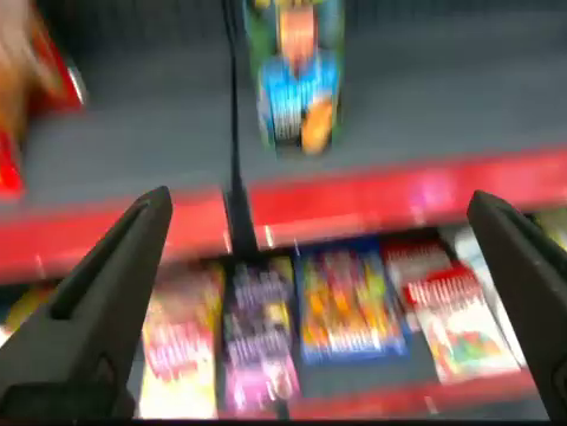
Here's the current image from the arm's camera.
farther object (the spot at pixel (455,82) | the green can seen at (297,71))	The spot at pixel (455,82)
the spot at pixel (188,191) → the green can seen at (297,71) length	105 mm
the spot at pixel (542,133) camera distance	287 mm
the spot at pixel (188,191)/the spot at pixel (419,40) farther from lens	The spot at pixel (419,40)
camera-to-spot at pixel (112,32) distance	464 mm
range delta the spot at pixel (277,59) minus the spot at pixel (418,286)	-381 mm
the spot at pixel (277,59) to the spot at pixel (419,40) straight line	282 mm
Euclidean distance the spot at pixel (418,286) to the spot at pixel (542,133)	376 mm
